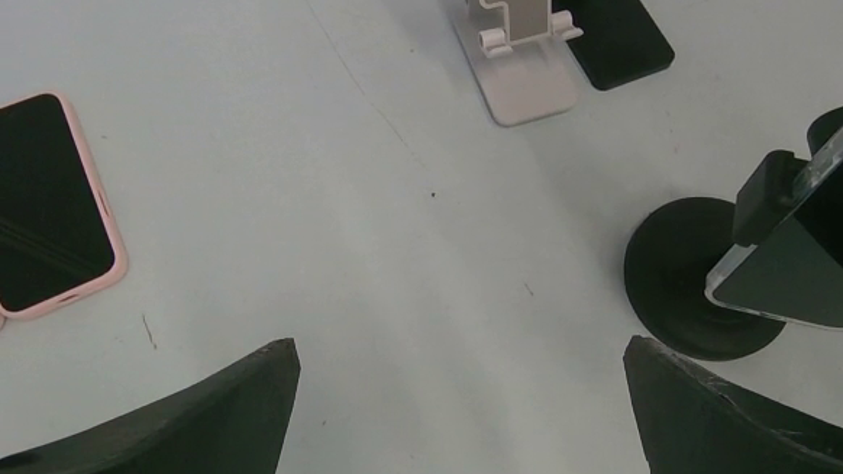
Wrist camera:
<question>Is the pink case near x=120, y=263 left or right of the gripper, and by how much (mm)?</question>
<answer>Left 214 millimetres.</answer>
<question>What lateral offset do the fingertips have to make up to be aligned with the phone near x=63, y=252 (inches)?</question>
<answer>Left 9.8 inches.</answer>
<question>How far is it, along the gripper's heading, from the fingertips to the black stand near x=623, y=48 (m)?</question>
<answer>About 0.325 metres.</answer>
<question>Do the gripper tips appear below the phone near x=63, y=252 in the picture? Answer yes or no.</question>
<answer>Yes.</answer>
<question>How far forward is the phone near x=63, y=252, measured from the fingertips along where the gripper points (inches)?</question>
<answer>About 5.9 inches.</answer>
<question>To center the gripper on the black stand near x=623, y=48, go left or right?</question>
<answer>Right.</answer>
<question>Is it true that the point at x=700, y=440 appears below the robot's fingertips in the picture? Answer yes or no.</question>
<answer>Yes.</answer>
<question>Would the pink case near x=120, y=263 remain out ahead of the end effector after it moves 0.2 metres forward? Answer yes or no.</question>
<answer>No.</answer>
